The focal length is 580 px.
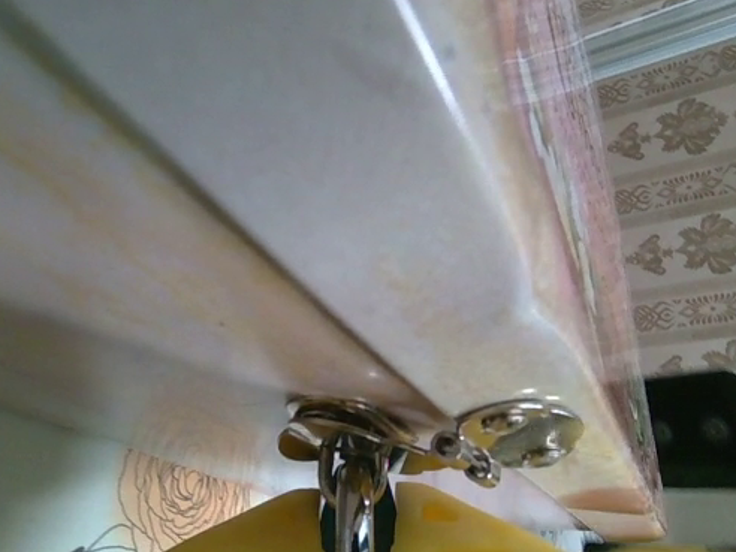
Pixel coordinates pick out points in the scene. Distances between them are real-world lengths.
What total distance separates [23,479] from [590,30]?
2.561 feet

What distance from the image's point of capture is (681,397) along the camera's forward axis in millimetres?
207

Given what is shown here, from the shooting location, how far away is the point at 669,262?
0.677 metres

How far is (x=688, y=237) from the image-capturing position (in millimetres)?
674

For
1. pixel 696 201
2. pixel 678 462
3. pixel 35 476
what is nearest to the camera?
pixel 35 476

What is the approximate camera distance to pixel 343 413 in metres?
0.072

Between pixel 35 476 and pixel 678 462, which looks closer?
pixel 35 476

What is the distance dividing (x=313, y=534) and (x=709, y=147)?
745mm

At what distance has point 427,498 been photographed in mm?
84

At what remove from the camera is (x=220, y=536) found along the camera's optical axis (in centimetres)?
7.3

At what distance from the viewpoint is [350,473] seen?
0.072m

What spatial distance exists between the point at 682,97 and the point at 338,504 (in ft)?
2.528

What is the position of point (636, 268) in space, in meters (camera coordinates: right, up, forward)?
(0.313, 0.008, 0.691)

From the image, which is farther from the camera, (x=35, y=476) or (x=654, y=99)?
(x=654, y=99)

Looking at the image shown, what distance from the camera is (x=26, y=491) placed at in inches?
3.55

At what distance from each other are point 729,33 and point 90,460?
2.632ft

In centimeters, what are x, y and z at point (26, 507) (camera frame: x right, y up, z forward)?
(-5.5, -3.8, 9.0)

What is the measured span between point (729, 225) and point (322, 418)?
715mm

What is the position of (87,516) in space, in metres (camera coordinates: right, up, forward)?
(-0.050, -0.043, 0.099)

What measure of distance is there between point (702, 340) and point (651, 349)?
0.051 m

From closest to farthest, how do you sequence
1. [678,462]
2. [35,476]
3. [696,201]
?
[35,476] → [678,462] → [696,201]

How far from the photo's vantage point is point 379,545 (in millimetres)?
72

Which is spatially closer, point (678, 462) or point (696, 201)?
point (678, 462)
